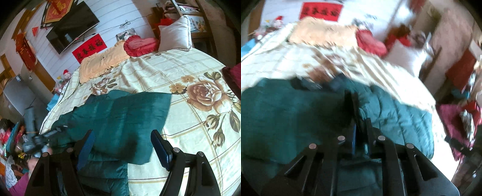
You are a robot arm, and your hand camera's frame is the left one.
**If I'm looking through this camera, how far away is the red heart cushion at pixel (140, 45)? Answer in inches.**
28.8

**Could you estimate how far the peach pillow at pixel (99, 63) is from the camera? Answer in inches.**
36.5

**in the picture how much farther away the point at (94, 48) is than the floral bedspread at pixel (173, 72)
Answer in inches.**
28.7

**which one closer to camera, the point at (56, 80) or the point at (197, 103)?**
point at (197, 103)

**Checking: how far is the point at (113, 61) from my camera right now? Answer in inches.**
34.2

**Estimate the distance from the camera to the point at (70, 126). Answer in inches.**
9.9

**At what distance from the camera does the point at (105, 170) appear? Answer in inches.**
6.9

